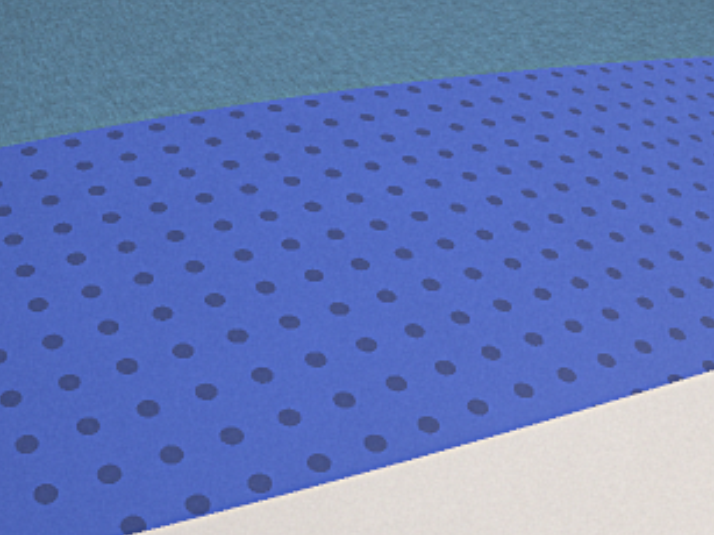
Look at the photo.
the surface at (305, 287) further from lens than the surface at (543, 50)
no
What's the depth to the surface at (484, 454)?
around 30cm
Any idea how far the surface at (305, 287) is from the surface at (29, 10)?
around 247cm
